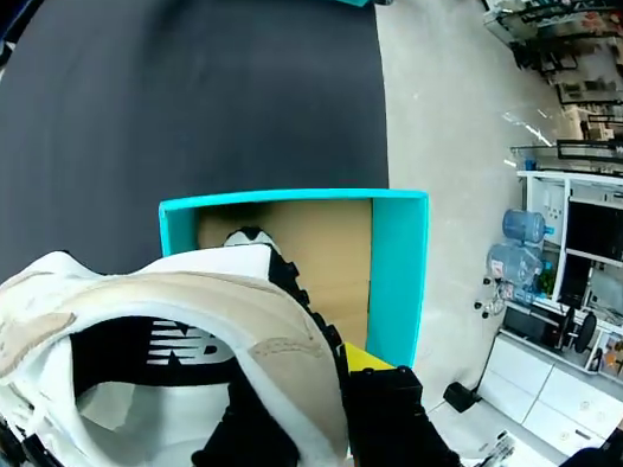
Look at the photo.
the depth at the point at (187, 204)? ~20.3 centimetres
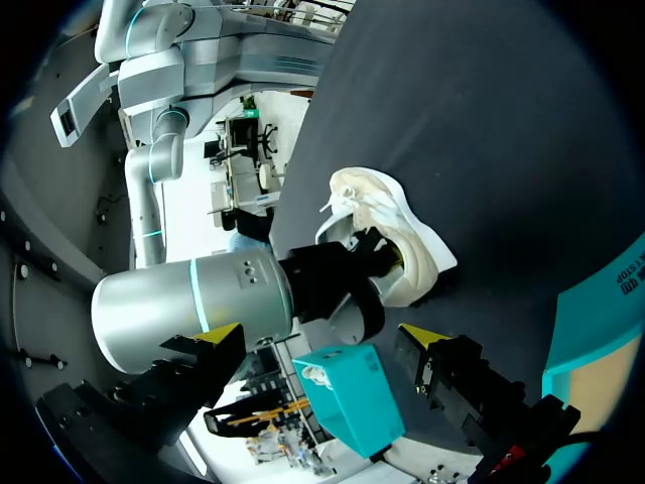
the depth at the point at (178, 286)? ~13.7 centimetres
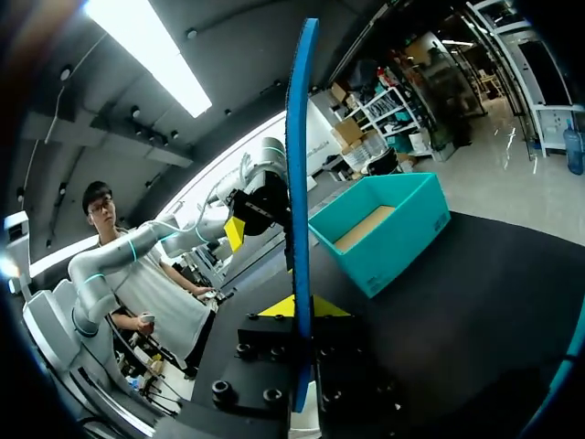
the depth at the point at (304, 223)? ~8.1 centimetres
